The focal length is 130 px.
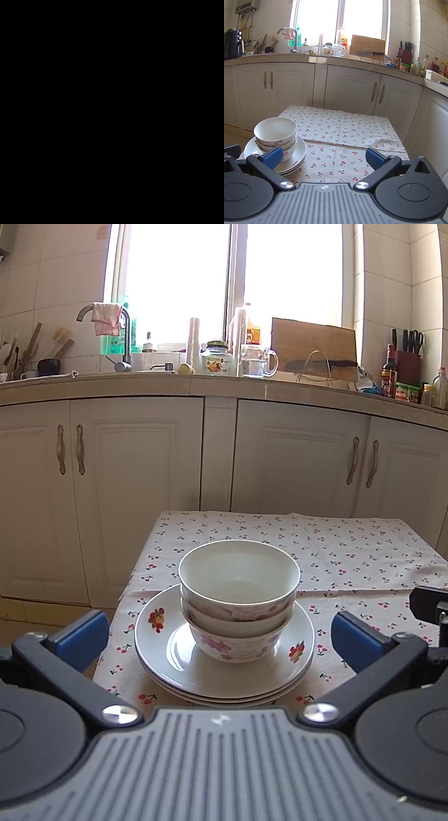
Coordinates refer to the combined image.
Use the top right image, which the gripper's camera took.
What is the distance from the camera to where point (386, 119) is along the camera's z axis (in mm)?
665

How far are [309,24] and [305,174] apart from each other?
148.5cm

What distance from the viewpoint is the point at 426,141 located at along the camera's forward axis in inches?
28.34

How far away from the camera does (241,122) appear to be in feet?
3.45

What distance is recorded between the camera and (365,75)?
2.730 ft

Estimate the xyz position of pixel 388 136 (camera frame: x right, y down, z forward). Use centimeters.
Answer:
(22.8, 10.1, 51.2)

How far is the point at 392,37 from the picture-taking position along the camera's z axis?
1.11 metres

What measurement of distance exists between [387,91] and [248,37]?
1.67m

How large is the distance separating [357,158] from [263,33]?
5.222 feet

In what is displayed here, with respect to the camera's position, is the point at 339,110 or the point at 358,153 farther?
the point at 339,110

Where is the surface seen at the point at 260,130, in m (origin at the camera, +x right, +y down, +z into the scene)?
(-0.189, 0.044, 0.278)

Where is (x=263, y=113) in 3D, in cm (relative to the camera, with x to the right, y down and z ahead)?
(-62.9, 1.2, 99.5)

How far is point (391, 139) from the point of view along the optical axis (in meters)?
0.49

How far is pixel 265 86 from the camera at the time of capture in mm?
896

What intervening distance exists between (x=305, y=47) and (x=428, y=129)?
1342 millimetres

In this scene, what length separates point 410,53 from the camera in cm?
106.1

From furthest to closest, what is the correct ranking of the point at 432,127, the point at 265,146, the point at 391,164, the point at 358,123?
the point at 432,127 > the point at 358,123 > the point at 265,146 > the point at 391,164

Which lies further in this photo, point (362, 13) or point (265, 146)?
point (362, 13)

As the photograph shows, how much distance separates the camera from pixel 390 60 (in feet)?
3.83

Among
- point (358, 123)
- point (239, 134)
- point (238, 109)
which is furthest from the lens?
point (239, 134)

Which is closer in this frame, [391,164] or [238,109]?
[391,164]

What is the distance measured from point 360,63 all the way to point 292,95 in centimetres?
53.0

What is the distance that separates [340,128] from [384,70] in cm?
50.9
